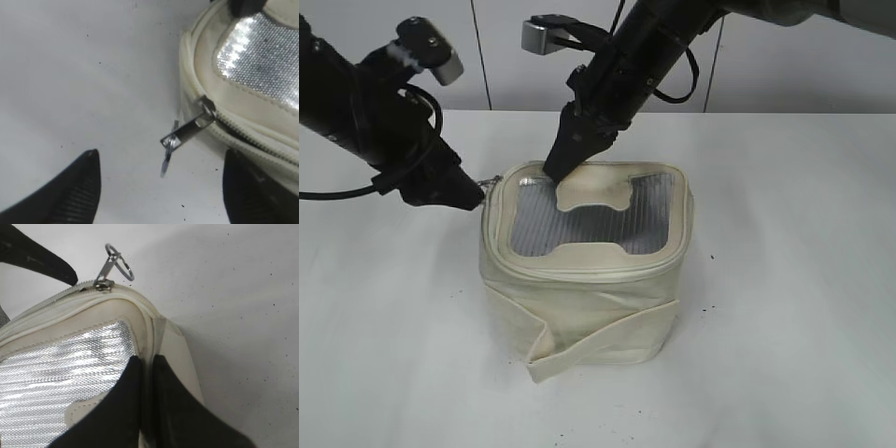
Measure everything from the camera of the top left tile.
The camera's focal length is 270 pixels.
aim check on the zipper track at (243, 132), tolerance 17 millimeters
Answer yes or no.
No.
